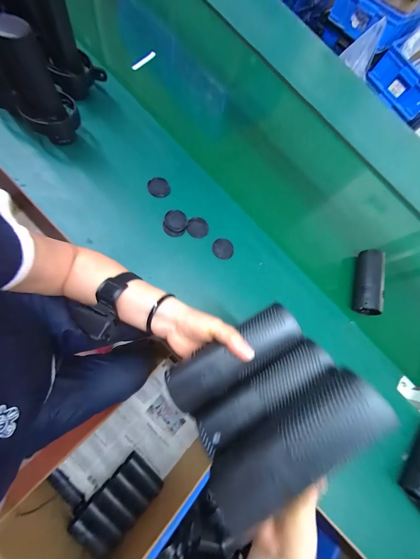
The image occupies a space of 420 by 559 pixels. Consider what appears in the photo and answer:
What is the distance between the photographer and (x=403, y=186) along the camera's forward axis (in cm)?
109.7

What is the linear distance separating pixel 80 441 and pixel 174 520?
377 mm

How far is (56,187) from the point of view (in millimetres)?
430

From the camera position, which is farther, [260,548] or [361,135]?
[361,135]

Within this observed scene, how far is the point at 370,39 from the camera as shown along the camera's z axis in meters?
1.071

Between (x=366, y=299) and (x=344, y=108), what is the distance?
121.2cm

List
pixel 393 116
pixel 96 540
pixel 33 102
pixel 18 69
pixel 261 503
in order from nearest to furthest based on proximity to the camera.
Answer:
pixel 261 503 < pixel 18 69 < pixel 33 102 < pixel 96 540 < pixel 393 116

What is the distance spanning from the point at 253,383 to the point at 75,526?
3.337 feet

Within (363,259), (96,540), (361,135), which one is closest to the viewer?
(363,259)

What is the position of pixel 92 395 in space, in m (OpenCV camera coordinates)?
(-0.293, 0.289, 0.498)

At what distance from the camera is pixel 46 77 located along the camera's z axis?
342mm

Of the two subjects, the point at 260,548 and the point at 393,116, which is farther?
the point at 393,116

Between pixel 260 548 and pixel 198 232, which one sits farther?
pixel 198 232

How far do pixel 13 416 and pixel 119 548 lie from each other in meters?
0.882

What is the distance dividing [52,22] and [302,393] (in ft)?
2.470

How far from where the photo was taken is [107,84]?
477 millimetres

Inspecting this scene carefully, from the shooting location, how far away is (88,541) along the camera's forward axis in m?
0.683

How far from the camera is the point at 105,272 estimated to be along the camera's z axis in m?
0.294

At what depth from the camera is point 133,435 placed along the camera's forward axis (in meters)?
0.817

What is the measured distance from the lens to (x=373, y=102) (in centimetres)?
102.6

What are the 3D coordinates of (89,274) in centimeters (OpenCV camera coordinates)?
(-17.2, -0.7, 28.8)

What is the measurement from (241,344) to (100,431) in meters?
0.909

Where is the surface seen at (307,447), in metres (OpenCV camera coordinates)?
(0.080, 0.137, 0.164)
